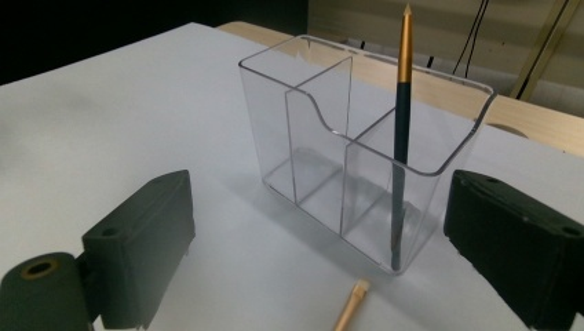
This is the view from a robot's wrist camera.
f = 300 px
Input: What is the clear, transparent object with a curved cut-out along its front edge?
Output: A desk organizer
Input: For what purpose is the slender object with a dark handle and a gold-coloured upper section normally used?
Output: Painting
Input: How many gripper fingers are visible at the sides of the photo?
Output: Two gripper fingers are visible.
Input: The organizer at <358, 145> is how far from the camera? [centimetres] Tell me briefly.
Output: Maybe 13.9 cm.
